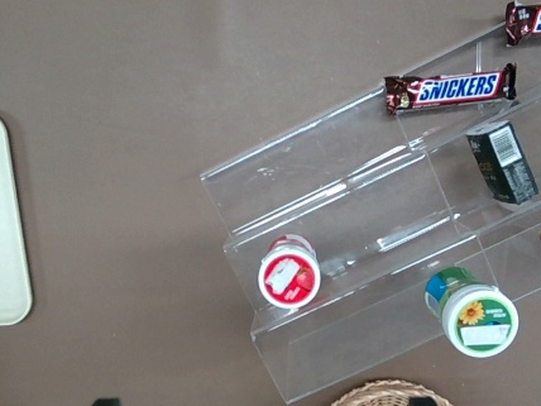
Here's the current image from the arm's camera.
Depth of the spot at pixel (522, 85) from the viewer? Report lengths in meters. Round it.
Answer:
0.54 meters
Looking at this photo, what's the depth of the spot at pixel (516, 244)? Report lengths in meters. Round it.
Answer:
0.50 meters
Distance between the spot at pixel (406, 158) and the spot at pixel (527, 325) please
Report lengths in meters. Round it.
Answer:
0.25 meters
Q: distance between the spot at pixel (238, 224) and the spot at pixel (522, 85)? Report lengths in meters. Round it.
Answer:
0.35 meters
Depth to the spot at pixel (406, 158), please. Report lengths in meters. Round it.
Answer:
0.56 meters
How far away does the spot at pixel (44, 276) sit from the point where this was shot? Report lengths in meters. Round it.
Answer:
0.61 meters
